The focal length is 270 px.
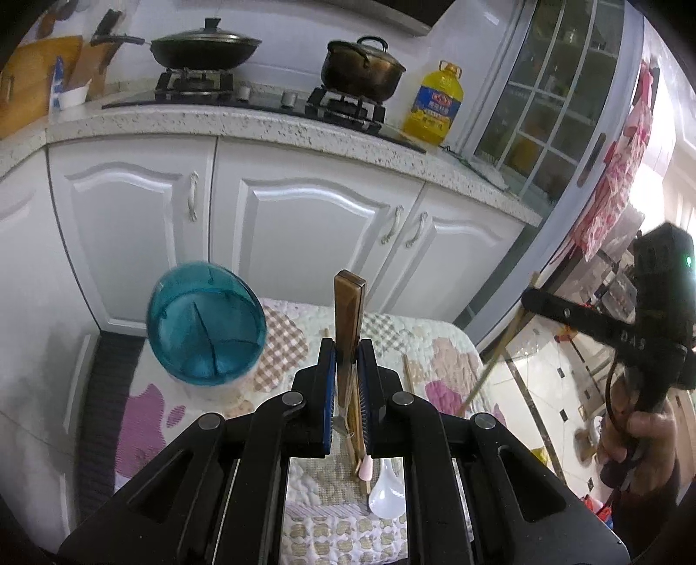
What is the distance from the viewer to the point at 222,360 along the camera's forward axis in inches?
9.30

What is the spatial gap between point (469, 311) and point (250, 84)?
1213 millimetres

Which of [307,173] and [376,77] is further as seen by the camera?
[376,77]

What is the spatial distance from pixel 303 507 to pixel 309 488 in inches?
1.00

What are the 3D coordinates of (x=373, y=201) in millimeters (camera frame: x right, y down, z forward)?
(64, -180, 559)

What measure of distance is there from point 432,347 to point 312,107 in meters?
0.656

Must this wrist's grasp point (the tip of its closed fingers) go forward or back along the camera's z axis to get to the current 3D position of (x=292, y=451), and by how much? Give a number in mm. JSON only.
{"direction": "back", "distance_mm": 65}

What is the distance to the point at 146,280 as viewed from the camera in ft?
1.832

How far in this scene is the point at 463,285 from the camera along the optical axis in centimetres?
85.7

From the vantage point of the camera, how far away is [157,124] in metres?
0.312

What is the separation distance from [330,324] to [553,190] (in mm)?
836

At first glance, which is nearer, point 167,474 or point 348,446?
point 167,474

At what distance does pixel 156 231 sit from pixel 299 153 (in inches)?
14.02

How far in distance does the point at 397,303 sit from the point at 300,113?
615 mm

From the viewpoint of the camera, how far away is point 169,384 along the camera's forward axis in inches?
10.62

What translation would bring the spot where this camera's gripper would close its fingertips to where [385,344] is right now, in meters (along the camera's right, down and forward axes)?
(0.069, 0.067, 0.308)

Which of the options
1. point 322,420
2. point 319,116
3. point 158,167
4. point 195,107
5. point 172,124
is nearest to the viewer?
point 322,420

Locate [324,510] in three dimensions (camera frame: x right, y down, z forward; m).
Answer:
(-0.022, 0.254, 0.219)

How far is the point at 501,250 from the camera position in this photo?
2.513 ft

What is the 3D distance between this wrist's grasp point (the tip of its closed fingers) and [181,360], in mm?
180

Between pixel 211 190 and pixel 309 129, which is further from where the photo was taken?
pixel 211 190

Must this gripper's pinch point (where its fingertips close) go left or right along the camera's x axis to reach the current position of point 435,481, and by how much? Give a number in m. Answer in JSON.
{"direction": "right", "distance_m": 0.021}

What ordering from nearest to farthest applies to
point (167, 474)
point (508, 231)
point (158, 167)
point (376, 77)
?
point (167, 474) → point (158, 167) → point (376, 77) → point (508, 231)

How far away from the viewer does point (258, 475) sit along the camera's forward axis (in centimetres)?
4.8

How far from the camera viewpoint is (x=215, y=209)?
0.488 m

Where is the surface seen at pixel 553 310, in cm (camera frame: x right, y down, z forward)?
(14.9, 1.9, 14.8)

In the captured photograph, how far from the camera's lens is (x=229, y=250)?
56.5 cm
